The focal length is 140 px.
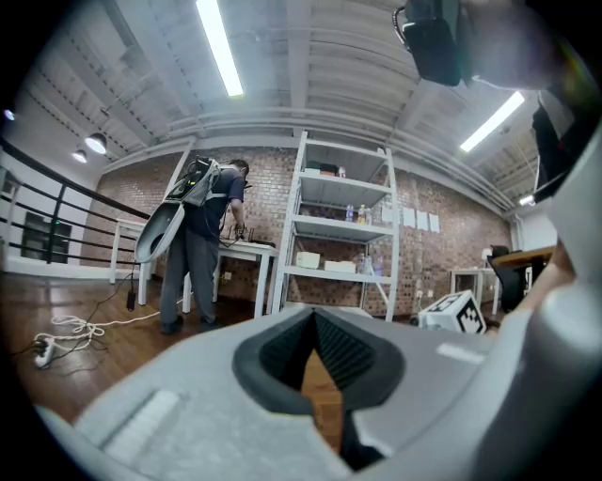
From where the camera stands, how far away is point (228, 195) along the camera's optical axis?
88.4 cm

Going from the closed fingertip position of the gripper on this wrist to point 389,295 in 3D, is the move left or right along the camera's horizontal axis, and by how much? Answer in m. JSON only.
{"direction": "right", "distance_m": 0.672}

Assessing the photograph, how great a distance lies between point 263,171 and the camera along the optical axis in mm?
1768

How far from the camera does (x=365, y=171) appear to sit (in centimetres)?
151.1

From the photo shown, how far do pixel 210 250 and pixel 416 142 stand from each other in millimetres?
2891

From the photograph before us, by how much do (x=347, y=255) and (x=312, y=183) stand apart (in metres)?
0.878

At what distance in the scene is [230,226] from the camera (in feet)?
5.221

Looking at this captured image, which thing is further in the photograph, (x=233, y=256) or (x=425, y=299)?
(x=425, y=299)

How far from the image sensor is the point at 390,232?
1068 millimetres

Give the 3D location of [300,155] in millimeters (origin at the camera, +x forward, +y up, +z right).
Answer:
(1189, 767, -26)

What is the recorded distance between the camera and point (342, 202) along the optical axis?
1.569 meters

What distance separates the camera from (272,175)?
1.761 meters

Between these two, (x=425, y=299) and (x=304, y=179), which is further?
(x=425, y=299)

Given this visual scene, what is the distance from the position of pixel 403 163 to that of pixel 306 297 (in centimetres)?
252.3

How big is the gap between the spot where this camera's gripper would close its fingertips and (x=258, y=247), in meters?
1.003

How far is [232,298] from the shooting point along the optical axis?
1430 millimetres

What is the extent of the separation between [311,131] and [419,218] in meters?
2.132

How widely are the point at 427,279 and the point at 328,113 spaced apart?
8.495ft

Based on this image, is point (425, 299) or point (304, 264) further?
point (425, 299)

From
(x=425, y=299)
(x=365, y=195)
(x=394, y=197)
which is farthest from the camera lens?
(x=425, y=299)

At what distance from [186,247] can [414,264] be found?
2.415 metres

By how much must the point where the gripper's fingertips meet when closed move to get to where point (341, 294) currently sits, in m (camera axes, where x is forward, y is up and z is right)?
(1.378, -0.566, 0.420)

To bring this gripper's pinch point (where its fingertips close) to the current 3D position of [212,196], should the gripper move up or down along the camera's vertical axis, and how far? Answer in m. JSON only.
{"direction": "up", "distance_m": 0.327}

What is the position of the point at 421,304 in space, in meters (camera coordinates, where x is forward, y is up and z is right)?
(1.491, -0.897, 1.607)

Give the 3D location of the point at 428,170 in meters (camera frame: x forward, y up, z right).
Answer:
(1.923, 1.245, 2.263)

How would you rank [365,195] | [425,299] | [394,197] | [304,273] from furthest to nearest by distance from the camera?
1. [425,299]
2. [365,195]
3. [394,197]
4. [304,273]

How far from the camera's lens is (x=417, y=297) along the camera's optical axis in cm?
151.5
